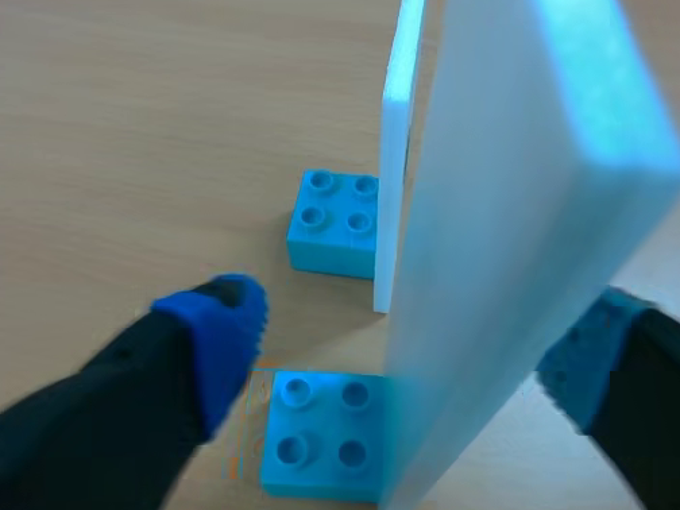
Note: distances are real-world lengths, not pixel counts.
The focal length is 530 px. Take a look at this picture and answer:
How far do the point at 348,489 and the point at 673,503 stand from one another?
0.250 ft

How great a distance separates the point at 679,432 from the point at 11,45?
11.77 inches

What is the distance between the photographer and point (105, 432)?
0.260 feet

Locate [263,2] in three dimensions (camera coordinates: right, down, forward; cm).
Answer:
(-3.9, -13.0, 27.6)

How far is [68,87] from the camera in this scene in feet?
0.788

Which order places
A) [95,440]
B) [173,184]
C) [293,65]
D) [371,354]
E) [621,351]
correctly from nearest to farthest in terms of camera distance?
[95,440], [621,351], [371,354], [173,184], [293,65]

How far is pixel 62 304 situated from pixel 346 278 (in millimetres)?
97

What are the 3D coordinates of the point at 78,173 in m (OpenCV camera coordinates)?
(-0.103, -0.032, 0.214)

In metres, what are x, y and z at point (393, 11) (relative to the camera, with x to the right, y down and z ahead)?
(0.027, -0.125, 0.274)

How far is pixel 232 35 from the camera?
261mm

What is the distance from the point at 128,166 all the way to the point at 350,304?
107 mm

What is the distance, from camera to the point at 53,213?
0.665ft

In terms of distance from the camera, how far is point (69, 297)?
184mm

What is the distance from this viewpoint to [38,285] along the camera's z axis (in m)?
0.186

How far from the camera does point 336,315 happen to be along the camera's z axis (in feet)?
0.593

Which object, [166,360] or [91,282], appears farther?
[91,282]

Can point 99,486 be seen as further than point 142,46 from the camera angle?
No

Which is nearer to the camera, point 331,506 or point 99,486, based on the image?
point 99,486

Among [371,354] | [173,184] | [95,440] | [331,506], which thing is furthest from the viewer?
[173,184]

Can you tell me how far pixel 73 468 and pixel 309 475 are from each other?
7.5cm

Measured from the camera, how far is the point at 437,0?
0.280 meters

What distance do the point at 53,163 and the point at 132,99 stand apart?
0.045 metres

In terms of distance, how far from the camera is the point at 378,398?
0.146m
